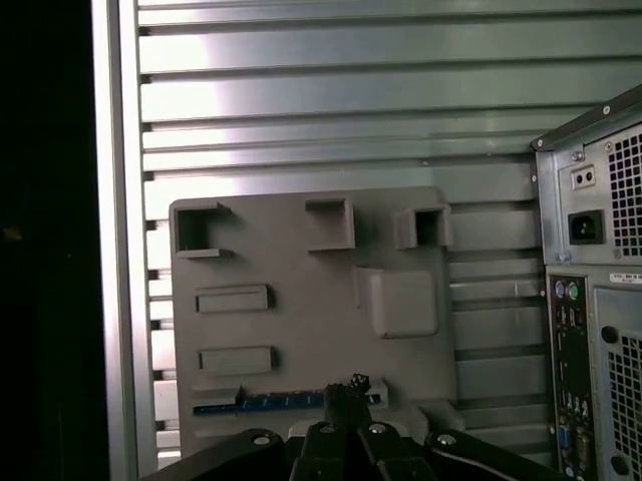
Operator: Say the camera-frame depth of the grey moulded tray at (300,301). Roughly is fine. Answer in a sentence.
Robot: In this image, the depth of the grey moulded tray at (300,301) is roughly 0.31 m.
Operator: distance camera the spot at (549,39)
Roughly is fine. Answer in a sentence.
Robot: Looking through the camera, the spot at (549,39) is about 0.33 m away.
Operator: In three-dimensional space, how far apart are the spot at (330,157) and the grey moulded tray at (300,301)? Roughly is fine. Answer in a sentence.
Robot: Going straight from the spot at (330,157) to the grey moulded tray at (300,301) covers 0.12 m.
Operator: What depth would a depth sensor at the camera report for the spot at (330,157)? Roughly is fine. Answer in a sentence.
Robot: Measured from the camera, the spot at (330,157) is 0.32 m away.
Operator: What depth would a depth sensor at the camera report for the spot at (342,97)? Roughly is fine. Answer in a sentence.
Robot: The spot at (342,97) has a depth from the camera of 0.32 m.
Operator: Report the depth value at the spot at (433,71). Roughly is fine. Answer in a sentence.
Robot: The image puts the spot at (433,71) at a depth of 0.32 m.
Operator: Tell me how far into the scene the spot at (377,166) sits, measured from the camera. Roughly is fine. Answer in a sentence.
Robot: The spot at (377,166) is at a depth of 0.32 m.
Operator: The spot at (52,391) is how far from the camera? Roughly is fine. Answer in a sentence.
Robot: The spot at (52,391) lies at roughly 1.08 m from the camera.
